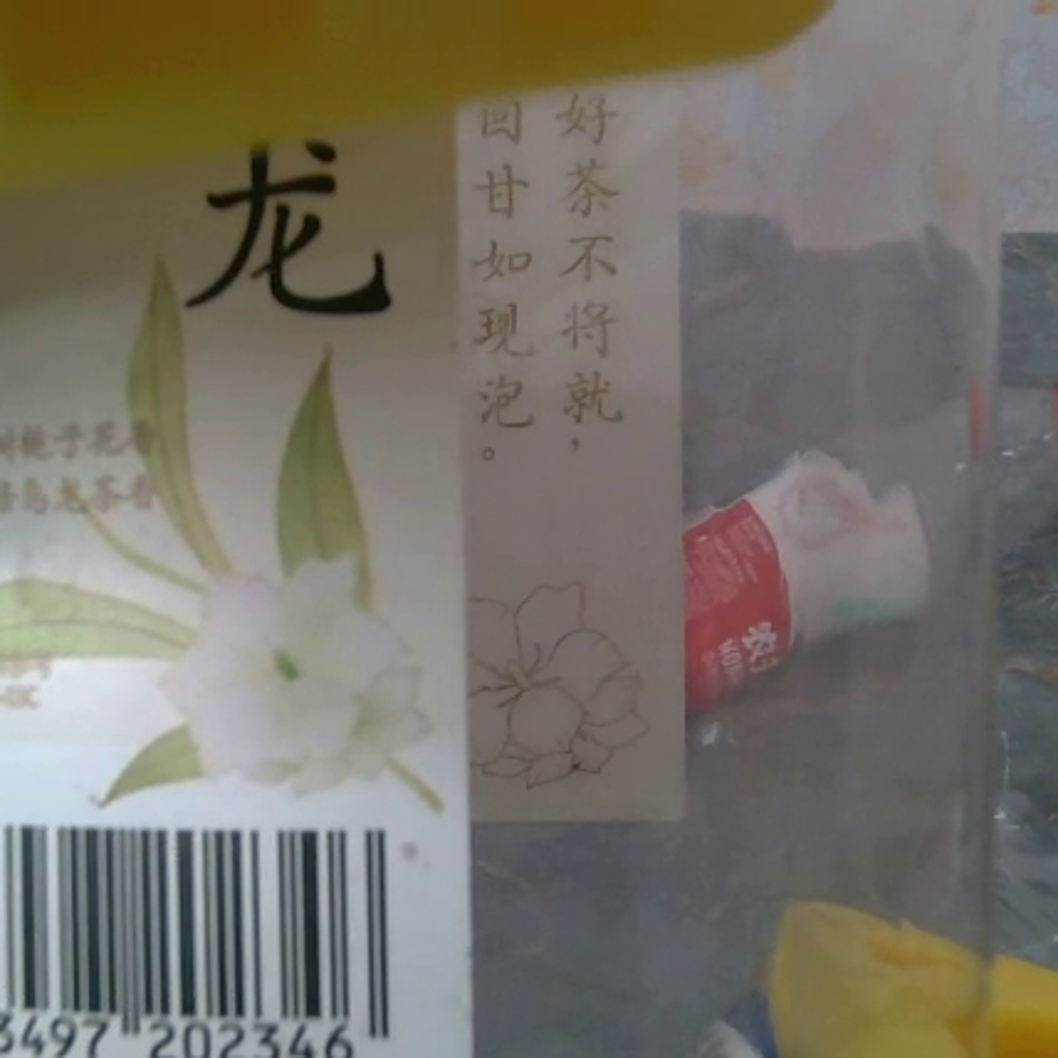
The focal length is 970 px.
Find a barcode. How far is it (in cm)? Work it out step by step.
Location: (132, 925)
Edge pixels: (145, 1022), (150, 832)
Span in the image = √((150 - 145)² + (1022 - 832)²) = 190 px
True span ≈ 1.0 cm
Distance = focal length × true span / span in the image = 970 × 1.0 / 190 = 5.1 cm
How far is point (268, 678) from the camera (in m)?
0.053
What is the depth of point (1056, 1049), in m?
0.064
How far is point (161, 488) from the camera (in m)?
0.055
